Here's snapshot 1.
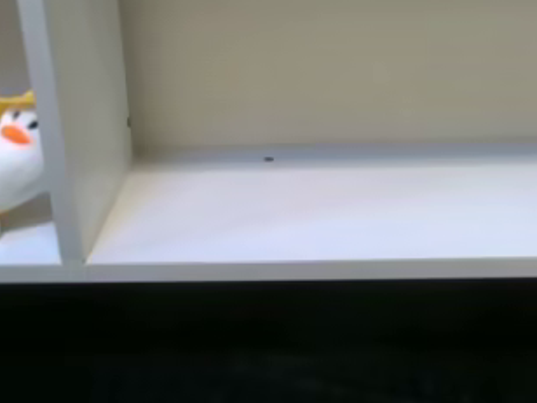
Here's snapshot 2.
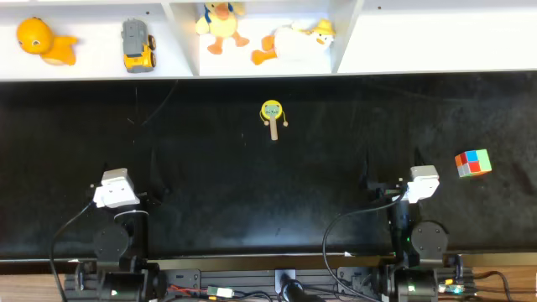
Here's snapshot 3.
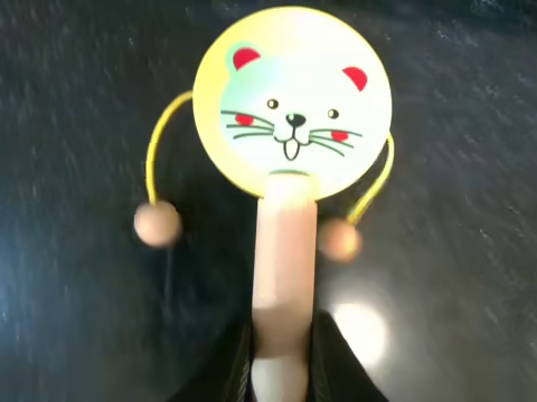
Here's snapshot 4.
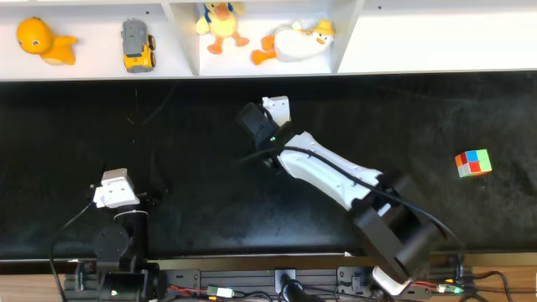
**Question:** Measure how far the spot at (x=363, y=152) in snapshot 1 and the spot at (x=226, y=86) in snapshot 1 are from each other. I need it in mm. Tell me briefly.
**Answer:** Straight line: 121 mm.

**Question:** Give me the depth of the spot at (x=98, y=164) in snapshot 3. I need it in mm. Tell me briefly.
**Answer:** About 105 mm.

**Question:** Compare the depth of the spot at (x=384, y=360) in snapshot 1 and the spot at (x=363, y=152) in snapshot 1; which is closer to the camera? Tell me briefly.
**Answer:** That would be the spot at (x=384, y=360) in snapshot 1.

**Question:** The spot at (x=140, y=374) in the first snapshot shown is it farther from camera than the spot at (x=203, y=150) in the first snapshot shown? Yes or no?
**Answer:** no

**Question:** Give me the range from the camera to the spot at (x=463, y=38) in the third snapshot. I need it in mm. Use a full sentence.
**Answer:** The spot at (x=463, y=38) in the third snapshot sits about 112 mm away.

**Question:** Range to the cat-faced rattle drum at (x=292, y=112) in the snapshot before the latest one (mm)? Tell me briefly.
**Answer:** 84 mm from the camera.

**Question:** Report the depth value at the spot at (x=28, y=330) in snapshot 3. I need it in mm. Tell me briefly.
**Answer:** Looks like 104 mm.

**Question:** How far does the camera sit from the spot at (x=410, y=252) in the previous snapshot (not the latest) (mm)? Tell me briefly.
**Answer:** Maybe 112 mm.

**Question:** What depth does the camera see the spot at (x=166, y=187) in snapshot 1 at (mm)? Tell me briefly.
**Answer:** Depth: 405 mm.

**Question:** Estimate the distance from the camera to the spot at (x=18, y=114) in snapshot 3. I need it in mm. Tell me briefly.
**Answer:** The spot at (x=18, y=114) in snapshot 3 sits about 103 mm away.

